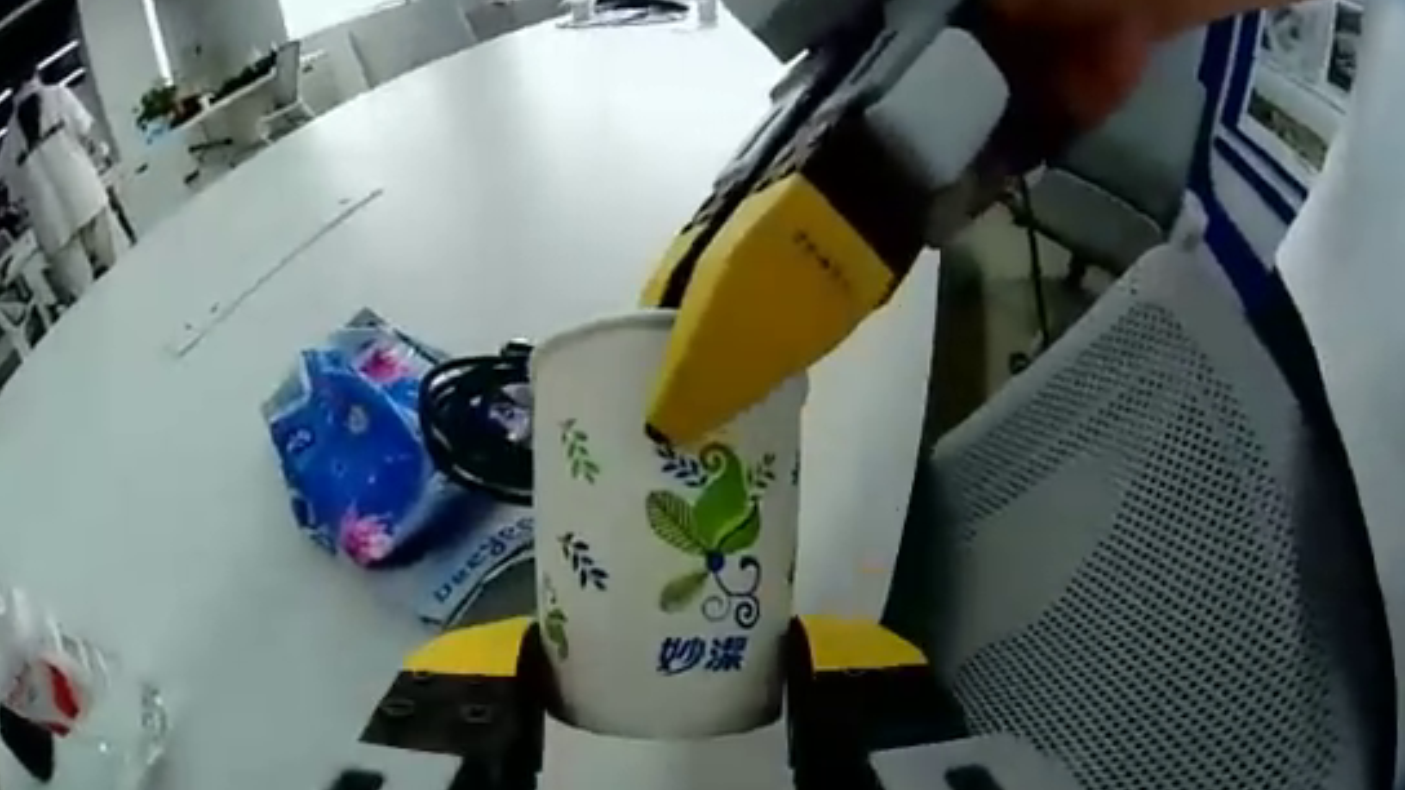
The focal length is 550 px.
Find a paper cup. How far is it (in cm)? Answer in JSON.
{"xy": [665, 548], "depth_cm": 9.8}
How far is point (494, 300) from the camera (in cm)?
36.1
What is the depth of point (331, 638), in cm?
19.6
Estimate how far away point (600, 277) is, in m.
0.373
